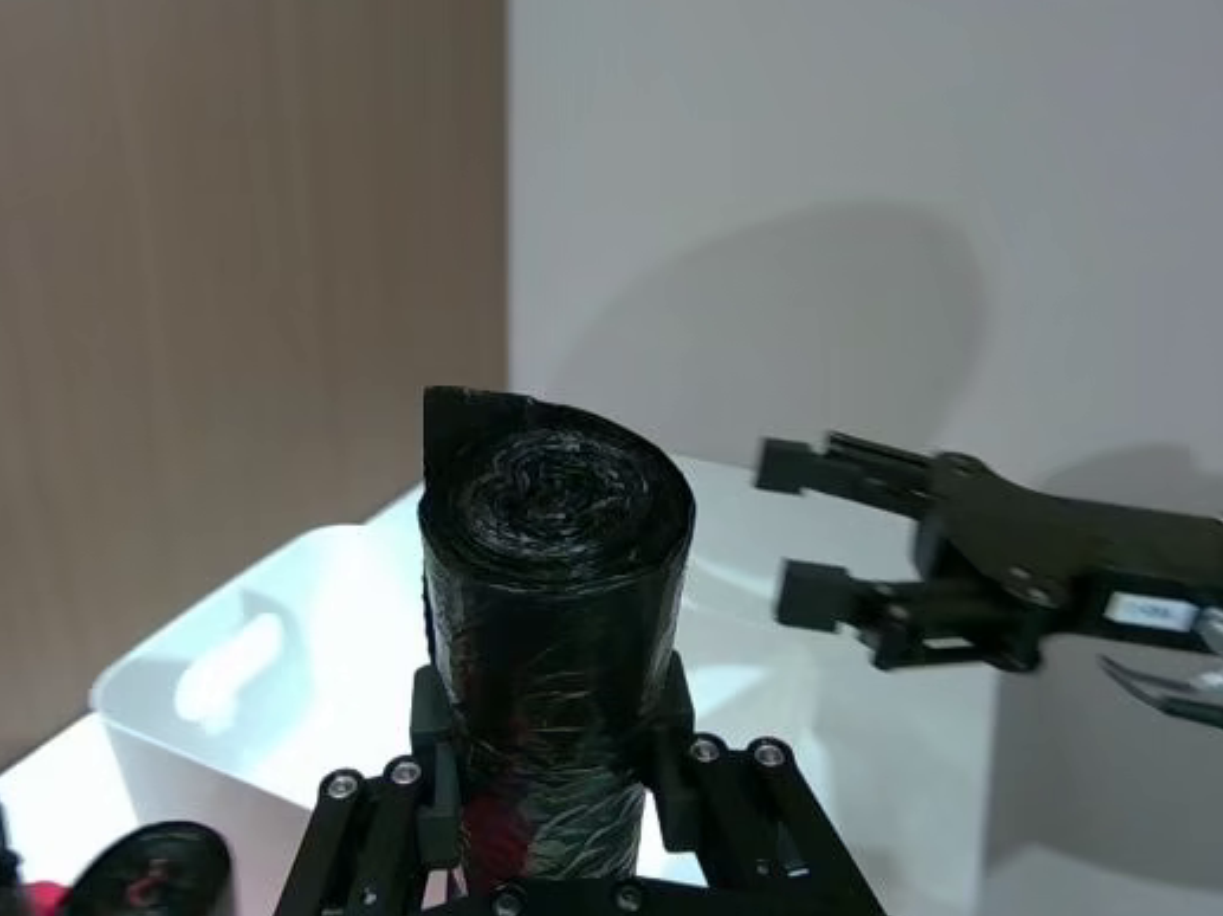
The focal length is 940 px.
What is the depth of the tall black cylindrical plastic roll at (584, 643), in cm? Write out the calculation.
Real size ≈ 4.2 cm
Endpoints: (430, 636), (671, 647)
Apparent size = √((671 − 430)² + (647 − 636)²) = 241 px
Depth = focal length × real size / apparent size = 940 × 4.2 / 241 = 16.4 cm
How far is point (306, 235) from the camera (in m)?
0.681
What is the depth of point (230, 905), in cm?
26.9
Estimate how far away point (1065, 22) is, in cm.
66.5
